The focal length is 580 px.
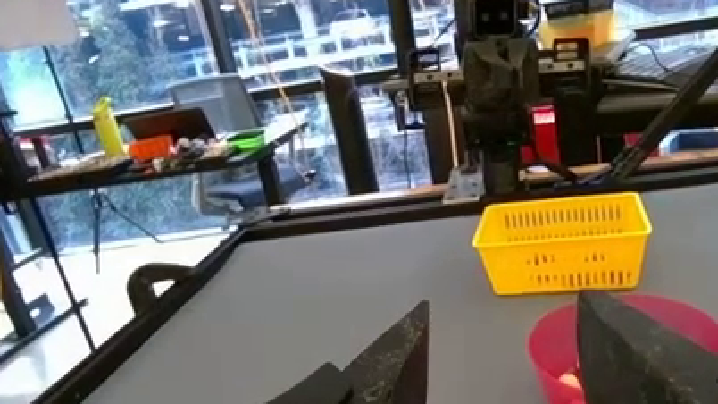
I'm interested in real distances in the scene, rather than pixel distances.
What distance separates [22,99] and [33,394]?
2071 mm

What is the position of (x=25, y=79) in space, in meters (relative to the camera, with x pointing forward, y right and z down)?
(3.803, -1.983, -0.733)

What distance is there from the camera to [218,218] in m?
3.678

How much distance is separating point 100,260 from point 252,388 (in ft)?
11.924

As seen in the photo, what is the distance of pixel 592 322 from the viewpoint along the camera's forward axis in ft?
0.300

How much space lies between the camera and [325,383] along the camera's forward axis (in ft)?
0.230

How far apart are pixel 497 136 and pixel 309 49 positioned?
3.033 metres

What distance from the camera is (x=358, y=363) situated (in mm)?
75

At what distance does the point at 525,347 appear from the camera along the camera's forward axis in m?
0.440

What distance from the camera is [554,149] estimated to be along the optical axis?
3.664 feet

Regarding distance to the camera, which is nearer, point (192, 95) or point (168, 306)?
point (168, 306)

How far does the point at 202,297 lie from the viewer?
68.3cm

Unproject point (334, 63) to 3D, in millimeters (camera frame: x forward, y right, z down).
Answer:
(3599, -132, -839)

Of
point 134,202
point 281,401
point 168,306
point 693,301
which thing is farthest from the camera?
point 134,202

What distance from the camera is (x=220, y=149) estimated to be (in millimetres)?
2348

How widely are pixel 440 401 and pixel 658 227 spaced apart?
1.183ft

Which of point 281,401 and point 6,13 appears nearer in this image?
point 281,401

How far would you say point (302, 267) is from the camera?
2.334 feet

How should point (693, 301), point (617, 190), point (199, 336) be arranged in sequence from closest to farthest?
point (693, 301) → point (199, 336) → point (617, 190)

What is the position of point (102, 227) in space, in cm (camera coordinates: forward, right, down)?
(384.7, -157.7, 16.6)

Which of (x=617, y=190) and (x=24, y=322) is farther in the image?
(x=24, y=322)

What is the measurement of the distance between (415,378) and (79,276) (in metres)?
4.031

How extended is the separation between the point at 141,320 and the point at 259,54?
3221 millimetres
